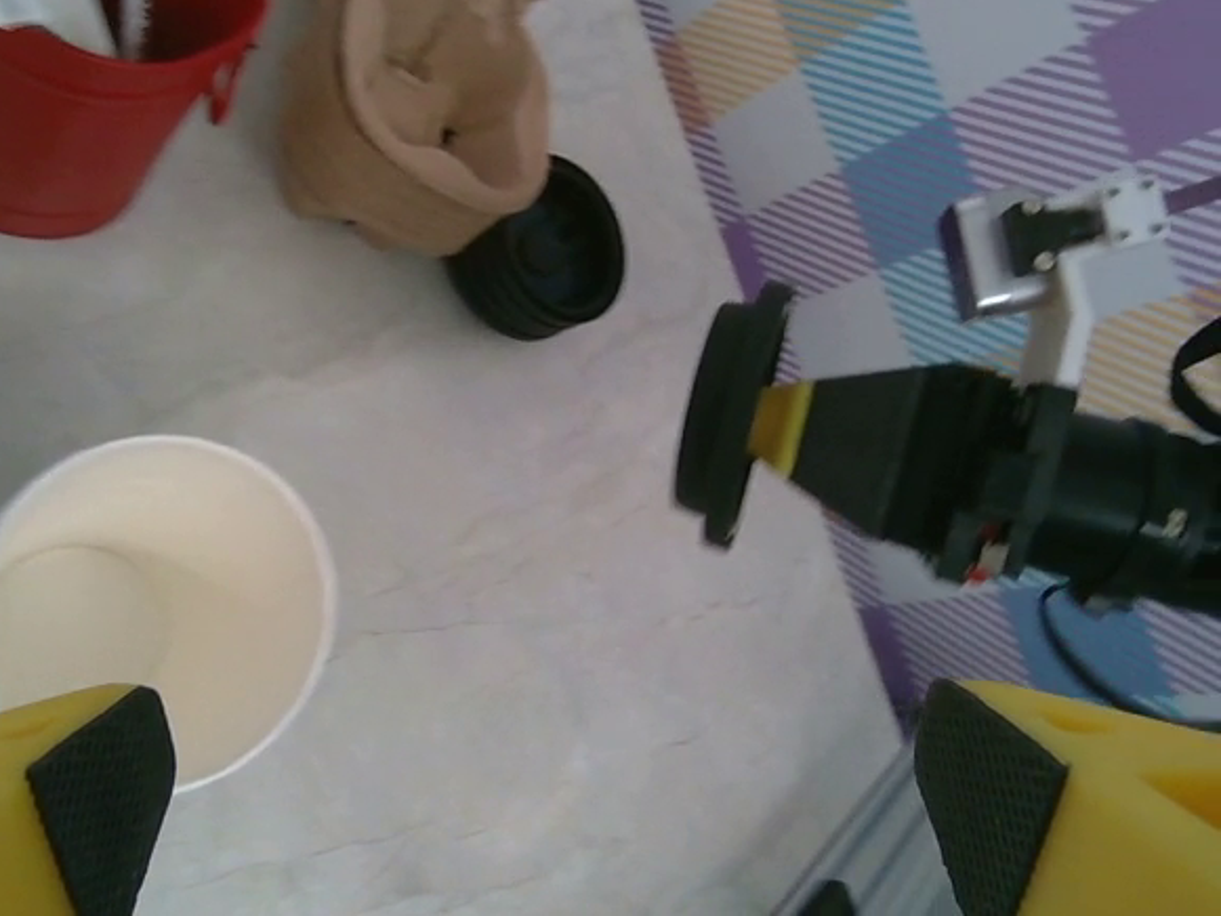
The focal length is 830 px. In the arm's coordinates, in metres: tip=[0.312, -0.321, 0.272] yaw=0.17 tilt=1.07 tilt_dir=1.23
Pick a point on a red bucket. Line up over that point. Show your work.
Red bucket: pixel (32, 133)
Going straight down, the gripper lands at: (20, 763)
Offset right in the picture ≈ -0.053 m
Offset up in the picture ≈ 0.177 m
Picture right, in the arm's axes = (cos(yaw), sin(yaw)) = (cos(0.17), sin(0.17)) = (0.986, 0.169)
Picture up, in the arm's axes = (-sin(yaw), cos(yaw)) = (-0.169, 0.986)
Move = offset right × picture right + offset up × picture up = -0.053 × (0.986, 0.169) + 0.177 × (-0.169, 0.986) = (-0.082, 0.166) m
Target = tip + move = (0.312, -0.321) + (-0.082, 0.166) = (0.230, -0.155) m
Length of the move = √((-0.082)² + 0.166²) = 0.185 m
Lined up before the move (within 0.02 m)? 0.185 ≥ 0.02, so no
